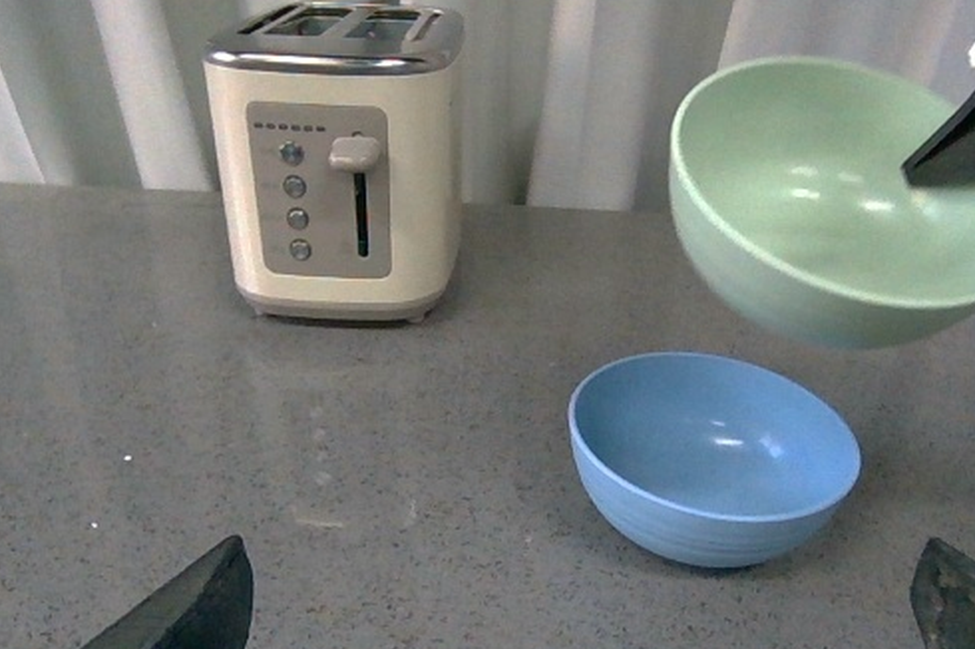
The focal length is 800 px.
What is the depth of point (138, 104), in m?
0.723
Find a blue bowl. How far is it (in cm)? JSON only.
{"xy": [719, 458], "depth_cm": 41.5}
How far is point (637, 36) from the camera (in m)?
0.685
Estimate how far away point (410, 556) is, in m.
0.364
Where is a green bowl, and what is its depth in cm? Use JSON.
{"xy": [838, 210], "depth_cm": 37.5}
